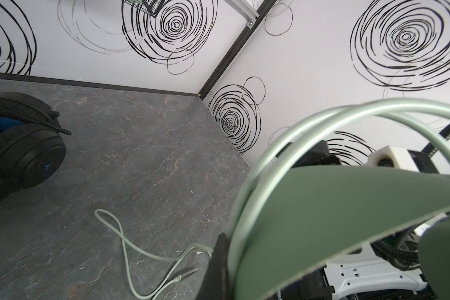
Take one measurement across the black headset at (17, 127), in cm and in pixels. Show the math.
Actual size ≈ 14.9 cm
Edges: (17, 92), (17, 190)
Size in the image = 190 - 92 = 98 px
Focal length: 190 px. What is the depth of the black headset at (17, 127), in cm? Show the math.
Distance from the camera = focal length * actual size / size in the image = 190 * 14.9 / 98 = 28.9 cm
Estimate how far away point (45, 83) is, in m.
0.48
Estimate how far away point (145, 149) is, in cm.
53.3
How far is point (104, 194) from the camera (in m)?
0.40
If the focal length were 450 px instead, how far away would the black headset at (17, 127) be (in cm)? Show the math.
Distance from the camera = focal length * actual size / size in the image = 450 * 14.9 / 98 = 68.4 cm
